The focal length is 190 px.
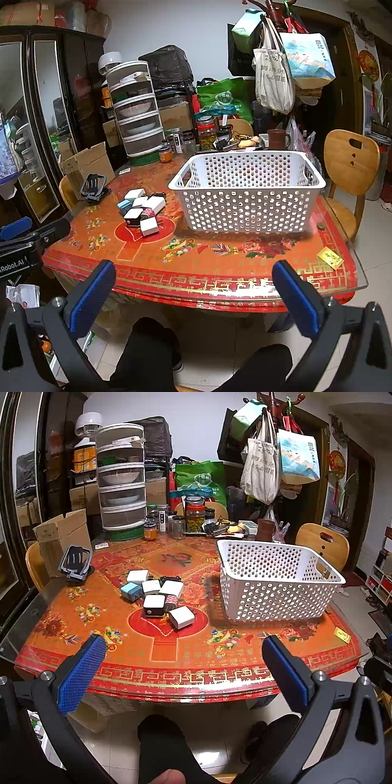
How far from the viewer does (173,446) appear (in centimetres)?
129.2

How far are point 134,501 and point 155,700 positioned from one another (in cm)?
85.1

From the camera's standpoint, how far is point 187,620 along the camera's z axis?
0.393 metres

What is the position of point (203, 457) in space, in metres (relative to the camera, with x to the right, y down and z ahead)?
(0.087, -1.187, 1.392)

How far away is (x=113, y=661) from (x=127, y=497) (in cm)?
76.1

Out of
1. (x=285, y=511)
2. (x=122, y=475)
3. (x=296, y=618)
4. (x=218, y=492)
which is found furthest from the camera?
(x=218, y=492)

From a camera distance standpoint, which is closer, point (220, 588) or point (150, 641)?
point (150, 641)

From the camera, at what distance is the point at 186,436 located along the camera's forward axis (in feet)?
4.116

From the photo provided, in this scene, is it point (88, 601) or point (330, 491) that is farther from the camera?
point (330, 491)

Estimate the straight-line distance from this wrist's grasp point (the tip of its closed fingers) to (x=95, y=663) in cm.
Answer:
6.6

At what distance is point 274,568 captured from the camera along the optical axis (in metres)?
0.537

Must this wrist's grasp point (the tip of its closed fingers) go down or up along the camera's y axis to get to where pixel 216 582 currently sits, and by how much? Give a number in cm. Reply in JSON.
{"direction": "up", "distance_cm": 4.6}

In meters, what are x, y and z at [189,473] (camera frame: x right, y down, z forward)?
(-0.040, -0.879, 1.238)

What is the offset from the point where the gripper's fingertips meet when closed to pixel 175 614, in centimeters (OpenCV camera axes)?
(-3.5, 2.6, 26.6)

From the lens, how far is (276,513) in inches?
44.15

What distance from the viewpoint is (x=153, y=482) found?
111.4 cm

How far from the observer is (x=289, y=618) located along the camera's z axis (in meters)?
0.410

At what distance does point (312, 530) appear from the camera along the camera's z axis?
105.5cm

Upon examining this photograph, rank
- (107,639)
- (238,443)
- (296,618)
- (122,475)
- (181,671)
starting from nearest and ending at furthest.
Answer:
(181,671)
(107,639)
(296,618)
(122,475)
(238,443)

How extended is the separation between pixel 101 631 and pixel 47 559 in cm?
39.9

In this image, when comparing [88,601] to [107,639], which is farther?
[88,601]

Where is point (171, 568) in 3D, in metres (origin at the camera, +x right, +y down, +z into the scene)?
(-0.086, -0.068, 0.631)

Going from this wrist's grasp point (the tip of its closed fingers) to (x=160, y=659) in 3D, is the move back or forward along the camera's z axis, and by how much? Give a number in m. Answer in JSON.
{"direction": "forward", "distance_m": 0.202}

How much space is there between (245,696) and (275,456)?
1.171 metres

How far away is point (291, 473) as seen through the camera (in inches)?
31.90

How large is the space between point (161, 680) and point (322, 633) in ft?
1.306

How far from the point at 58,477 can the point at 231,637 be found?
1.528m
